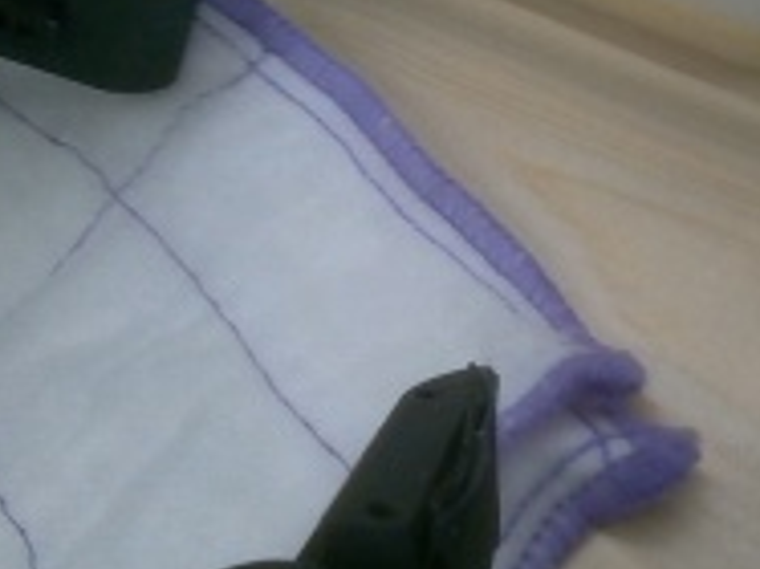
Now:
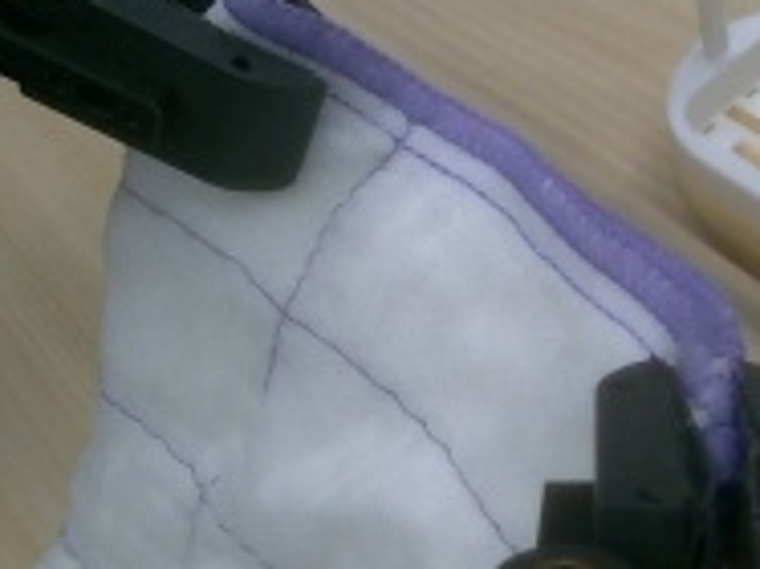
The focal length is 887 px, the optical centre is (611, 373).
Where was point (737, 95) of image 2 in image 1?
out of view
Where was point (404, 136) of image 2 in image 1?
moved
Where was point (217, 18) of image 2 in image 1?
moved
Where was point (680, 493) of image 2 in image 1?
on the gripper
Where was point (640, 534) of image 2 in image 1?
on the gripper
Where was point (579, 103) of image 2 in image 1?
out of view
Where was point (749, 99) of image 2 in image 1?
out of view
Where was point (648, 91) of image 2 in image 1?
out of view
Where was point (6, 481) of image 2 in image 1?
out of view
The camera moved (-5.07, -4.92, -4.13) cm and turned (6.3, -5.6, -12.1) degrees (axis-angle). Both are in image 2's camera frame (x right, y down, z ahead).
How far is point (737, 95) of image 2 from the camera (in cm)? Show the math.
Same point in image 1: out of view, so can't triangulate
Depth by eye ≈ 25.1 cm
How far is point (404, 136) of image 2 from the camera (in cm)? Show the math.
Same point in image 1: it moved, so can't triangulate
Depth by eye ≈ 12.1 cm
